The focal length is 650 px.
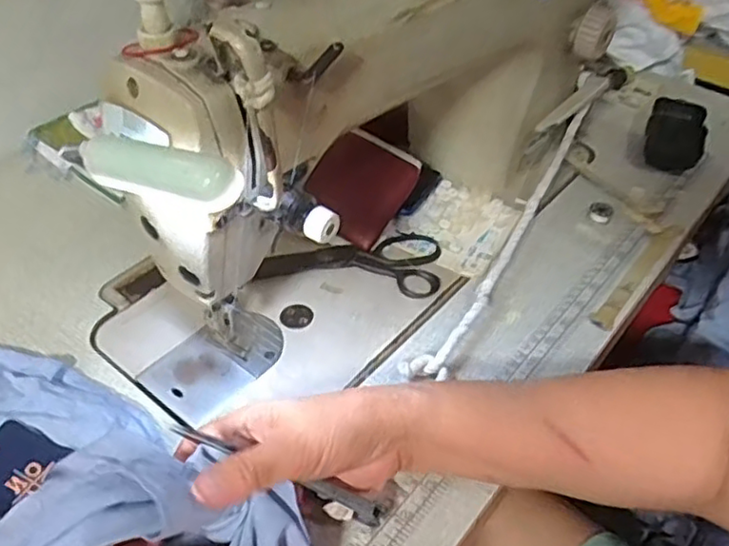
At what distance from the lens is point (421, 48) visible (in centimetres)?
40.8

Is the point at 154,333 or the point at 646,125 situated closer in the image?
the point at 154,333

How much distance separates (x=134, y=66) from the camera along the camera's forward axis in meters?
0.310

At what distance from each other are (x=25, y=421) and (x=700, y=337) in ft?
1.810

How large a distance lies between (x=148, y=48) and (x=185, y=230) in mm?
92

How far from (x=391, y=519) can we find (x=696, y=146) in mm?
520

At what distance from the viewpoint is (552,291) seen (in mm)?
521

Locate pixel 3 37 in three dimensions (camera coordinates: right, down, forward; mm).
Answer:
(-325, -212, 584)

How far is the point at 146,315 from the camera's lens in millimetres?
484

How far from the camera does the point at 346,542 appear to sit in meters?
0.364

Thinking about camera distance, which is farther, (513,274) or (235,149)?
(513,274)

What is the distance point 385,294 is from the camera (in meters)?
0.507

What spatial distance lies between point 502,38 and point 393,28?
15.3 cm

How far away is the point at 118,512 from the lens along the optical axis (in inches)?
11.89

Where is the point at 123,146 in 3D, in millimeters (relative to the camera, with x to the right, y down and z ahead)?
(-110, -58, 296)

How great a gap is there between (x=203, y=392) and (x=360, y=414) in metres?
0.148

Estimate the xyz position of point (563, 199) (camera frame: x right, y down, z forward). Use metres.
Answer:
(0.185, -0.068, 0.600)

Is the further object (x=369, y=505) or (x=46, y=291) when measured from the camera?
(x=46, y=291)

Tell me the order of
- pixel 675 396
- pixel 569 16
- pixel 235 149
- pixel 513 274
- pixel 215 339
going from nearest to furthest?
pixel 235 149, pixel 675 396, pixel 215 339, pixel 513 274, pixel 569 16

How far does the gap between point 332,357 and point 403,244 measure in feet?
0.435

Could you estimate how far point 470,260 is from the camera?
0.537 meters

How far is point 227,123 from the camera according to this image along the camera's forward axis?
312mm

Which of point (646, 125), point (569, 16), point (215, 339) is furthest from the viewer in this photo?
point (646, 125)
